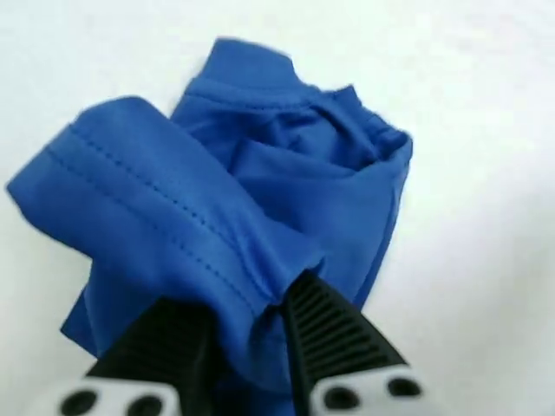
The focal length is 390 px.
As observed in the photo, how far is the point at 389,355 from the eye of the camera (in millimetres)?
86

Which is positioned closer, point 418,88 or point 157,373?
point 157,373

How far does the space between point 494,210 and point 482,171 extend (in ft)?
0.055

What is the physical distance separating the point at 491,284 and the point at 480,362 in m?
0.037

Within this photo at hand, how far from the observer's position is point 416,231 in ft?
0.525

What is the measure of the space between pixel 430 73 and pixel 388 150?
0.031 metres

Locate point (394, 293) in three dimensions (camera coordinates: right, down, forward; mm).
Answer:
(53, 38, 168)

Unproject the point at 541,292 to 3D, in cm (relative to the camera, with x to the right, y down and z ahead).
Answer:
(11.2, 3.7, 16.1)

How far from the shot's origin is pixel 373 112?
0.485 feet

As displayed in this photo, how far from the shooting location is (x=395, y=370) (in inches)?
3.13

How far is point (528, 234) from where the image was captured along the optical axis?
0.512 feet

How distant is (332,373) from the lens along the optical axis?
8.2cm

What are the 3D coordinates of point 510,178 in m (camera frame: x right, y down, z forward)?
(0.092, -0.010, 0.151)

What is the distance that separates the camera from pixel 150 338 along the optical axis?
0.090 meters

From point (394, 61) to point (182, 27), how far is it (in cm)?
7.9

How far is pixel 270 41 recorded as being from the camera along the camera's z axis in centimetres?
14.6

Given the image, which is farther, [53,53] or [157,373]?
[53,53]

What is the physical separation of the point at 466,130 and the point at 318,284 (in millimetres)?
87

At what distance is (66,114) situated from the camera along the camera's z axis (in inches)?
6.29

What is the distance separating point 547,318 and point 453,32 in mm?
122

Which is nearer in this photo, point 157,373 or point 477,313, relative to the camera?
point 157,373
